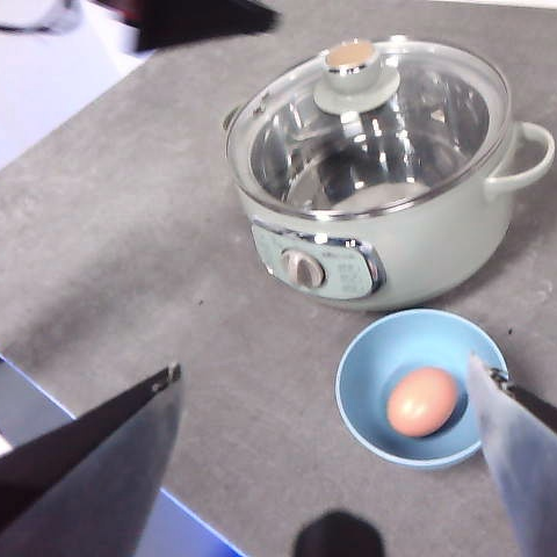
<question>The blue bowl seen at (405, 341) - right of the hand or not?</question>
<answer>yes</answer>
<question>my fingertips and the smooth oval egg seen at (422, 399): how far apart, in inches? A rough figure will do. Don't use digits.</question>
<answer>ten inches</answer>
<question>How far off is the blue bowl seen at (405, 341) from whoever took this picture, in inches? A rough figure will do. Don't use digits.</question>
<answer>sixteen inches</answer>
